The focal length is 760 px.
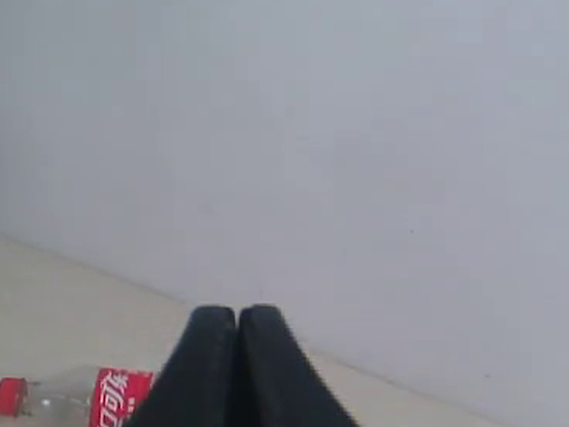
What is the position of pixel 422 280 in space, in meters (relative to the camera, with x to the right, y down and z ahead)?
(0.136, 0.066, 0.776)

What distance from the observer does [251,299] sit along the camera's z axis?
2.884 feet

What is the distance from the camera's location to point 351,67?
0.743 metres

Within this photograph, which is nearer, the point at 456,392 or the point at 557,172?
the point at 557,172

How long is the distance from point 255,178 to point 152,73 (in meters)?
0.171

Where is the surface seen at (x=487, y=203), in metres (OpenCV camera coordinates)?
(0.188, -0.010, 0.725)

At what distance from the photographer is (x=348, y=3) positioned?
72.5 cm

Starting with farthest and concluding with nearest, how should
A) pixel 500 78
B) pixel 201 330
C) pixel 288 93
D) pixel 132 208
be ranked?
pixel 132 208, pixel 288 93, pixel 500 78, pixel 201 330

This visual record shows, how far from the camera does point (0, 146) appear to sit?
39.04 inches

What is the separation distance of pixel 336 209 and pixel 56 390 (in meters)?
0.324

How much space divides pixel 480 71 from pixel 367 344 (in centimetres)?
30.9

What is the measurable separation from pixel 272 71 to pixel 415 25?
0.156 m

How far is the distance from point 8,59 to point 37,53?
0.052m

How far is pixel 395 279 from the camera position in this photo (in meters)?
0.790

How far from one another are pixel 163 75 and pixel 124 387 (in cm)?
36.0

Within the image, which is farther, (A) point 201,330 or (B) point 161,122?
(B) point 161,122

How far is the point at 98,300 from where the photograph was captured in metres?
0.906

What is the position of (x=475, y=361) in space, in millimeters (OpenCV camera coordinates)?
(185, 142, 777)

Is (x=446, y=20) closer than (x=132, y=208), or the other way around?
(x=446, y=20)

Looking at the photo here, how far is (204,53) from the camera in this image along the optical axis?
0.811 metres

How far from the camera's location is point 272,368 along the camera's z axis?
96mm

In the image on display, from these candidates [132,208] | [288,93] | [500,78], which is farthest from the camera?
[132,208]

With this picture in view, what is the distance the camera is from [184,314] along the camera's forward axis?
2.964 feet
